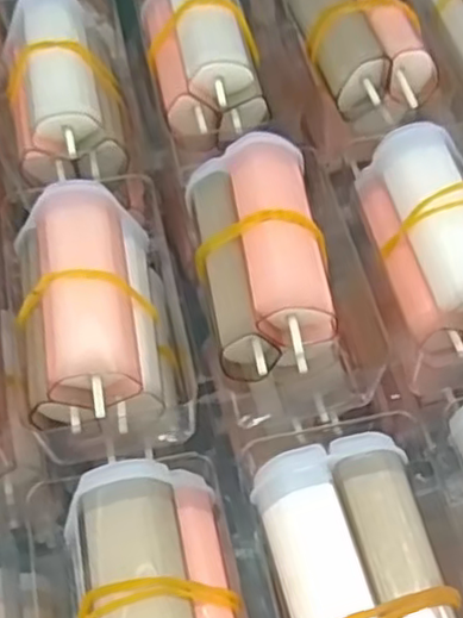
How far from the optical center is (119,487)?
16.8cm

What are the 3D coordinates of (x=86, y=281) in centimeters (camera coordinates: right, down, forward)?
(-3.7, -0.6, 19.9)

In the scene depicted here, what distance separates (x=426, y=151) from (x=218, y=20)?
0.090 meters

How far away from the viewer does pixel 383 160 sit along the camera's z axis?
9.26 inches

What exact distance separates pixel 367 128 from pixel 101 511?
0.169m

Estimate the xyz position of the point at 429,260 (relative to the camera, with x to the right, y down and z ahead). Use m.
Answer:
(0.056, -0.013, 0.212)

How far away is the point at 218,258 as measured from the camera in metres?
0.213

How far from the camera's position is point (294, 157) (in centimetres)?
23.0

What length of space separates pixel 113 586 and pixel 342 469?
58mm

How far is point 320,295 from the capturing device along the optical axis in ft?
0.659

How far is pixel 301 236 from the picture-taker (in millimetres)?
207

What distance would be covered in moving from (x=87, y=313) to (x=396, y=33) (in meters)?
0.145

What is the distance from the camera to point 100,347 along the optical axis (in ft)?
0.633

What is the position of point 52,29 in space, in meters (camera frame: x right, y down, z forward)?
(-0.059, -0.091, 0.276)

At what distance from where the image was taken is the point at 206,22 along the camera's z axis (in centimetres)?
27.1

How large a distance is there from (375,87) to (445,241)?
7.6 centimetres

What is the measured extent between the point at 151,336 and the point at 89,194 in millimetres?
43

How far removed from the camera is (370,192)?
9.41 inches
